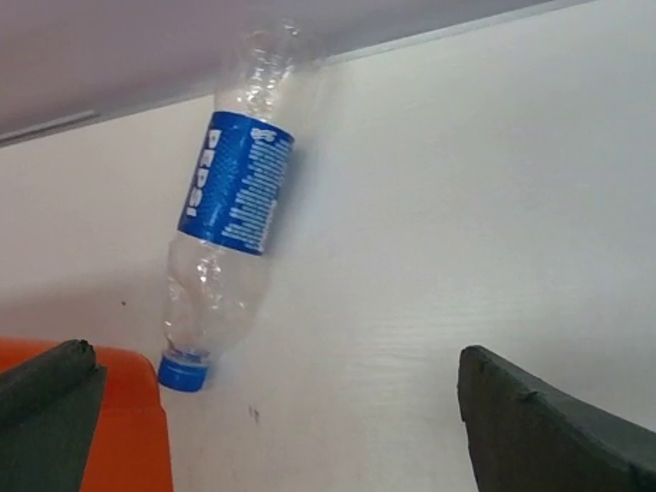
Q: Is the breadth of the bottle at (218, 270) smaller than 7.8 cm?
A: yes
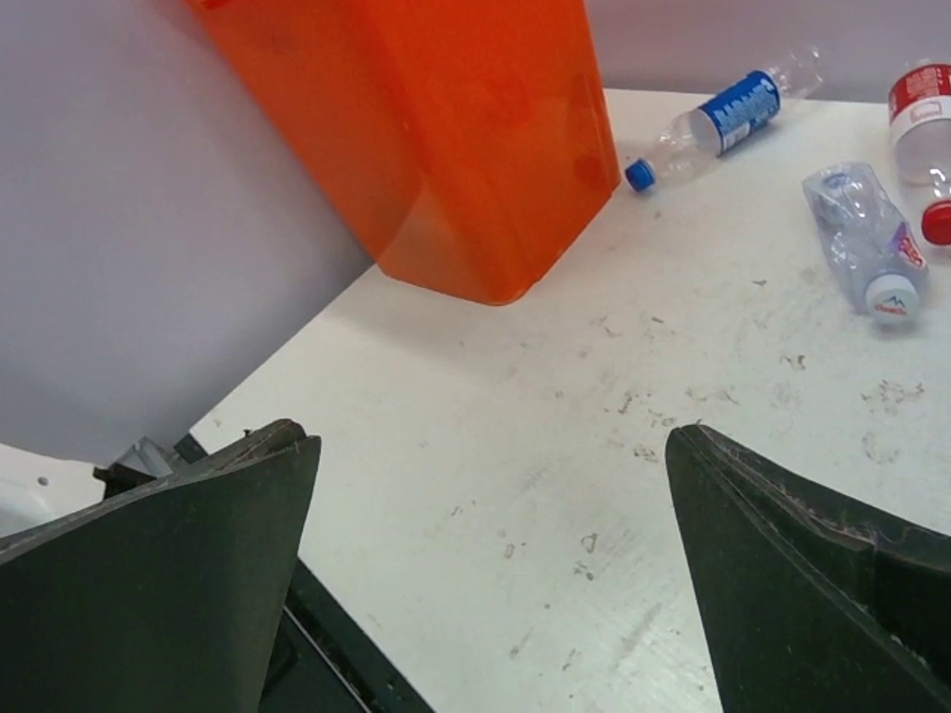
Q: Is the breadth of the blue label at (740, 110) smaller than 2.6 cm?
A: no
